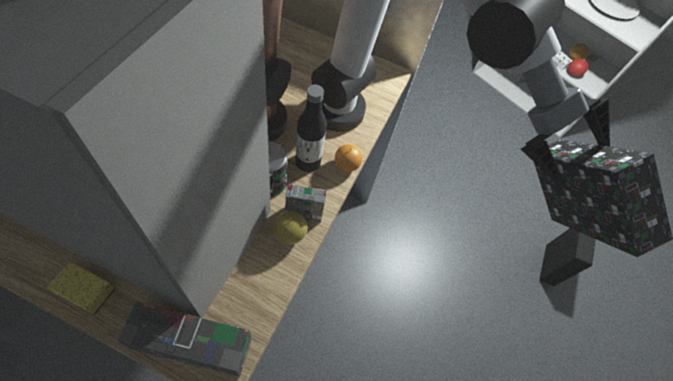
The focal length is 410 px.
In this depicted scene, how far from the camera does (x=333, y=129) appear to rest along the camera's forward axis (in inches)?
39.49

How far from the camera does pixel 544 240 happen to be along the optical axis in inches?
71.52

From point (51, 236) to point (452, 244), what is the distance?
1.431 m

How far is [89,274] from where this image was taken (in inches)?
29.00

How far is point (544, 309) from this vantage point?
5.428 ft

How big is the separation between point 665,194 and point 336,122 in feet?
6.336

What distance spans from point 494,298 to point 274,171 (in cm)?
122.3

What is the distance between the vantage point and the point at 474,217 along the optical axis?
183.6 centimetres

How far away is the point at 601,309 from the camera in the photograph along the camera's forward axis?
1684mm

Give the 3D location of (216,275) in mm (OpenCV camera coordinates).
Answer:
(-210, 148, 724)

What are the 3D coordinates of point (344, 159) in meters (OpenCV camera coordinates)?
(0.017, -0.067, 0.912)

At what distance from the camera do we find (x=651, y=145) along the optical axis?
2.190 m

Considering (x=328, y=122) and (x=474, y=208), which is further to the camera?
(x=474, y=208)

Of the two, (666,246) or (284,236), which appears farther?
(666,246)

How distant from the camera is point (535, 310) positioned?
164.9 cm

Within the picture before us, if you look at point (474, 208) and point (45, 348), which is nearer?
point (45, 348)

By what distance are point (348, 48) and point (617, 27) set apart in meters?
1.504
